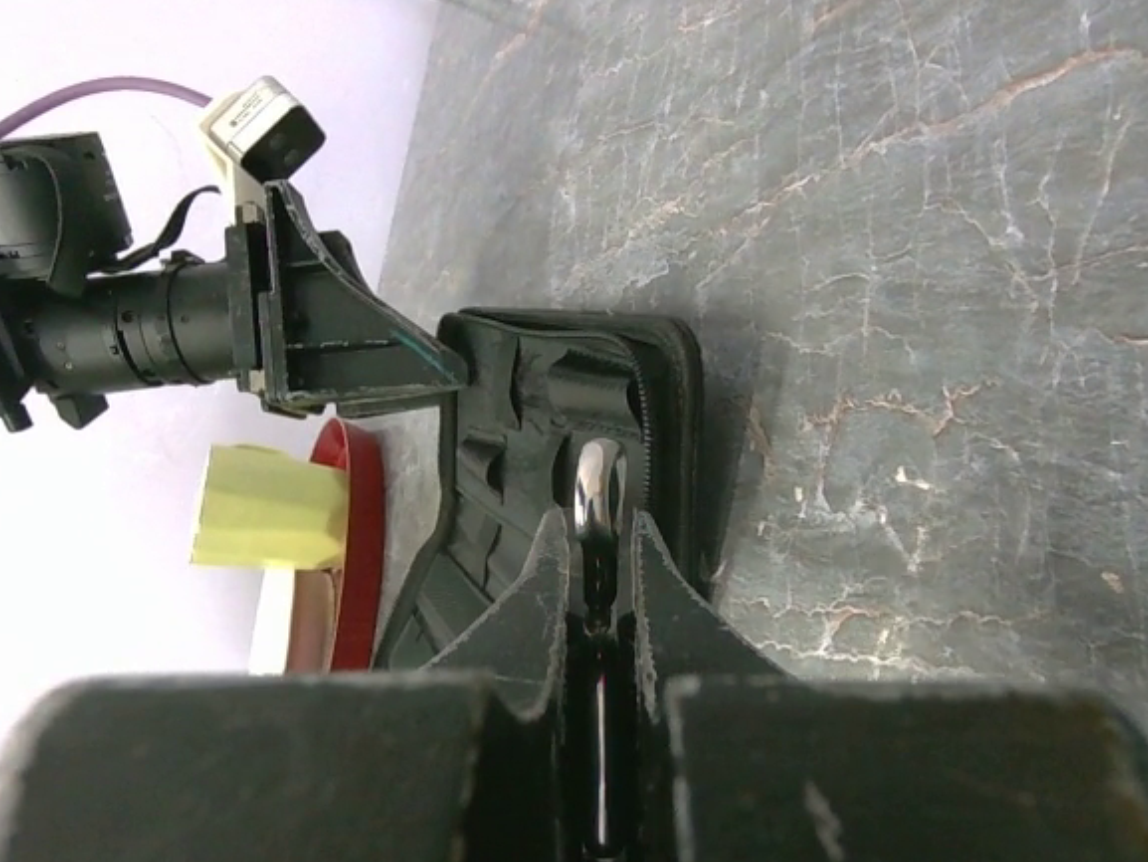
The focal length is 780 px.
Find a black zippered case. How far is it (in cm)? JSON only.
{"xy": [558, 379], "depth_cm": 27.3}
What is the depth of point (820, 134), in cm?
20.9
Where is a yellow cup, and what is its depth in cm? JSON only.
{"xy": [271, 508], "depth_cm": 52.2}
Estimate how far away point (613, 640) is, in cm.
8.7
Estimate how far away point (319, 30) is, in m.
0.728
